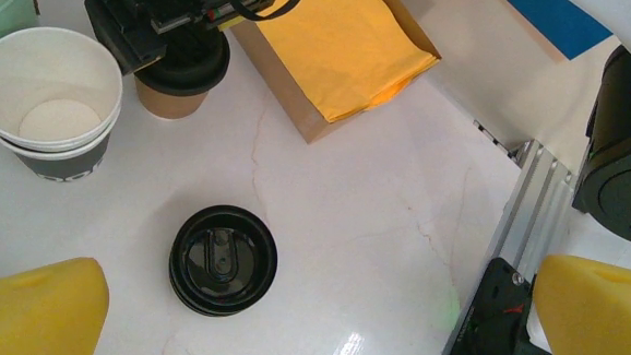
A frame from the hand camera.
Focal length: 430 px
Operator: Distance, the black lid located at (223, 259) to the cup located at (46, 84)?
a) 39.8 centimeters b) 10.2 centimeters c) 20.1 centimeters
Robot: c) 20.1 centimeters
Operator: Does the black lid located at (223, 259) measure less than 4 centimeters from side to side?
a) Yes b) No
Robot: b) No
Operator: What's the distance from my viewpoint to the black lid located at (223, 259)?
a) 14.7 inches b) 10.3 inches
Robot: a) 14.7 inches
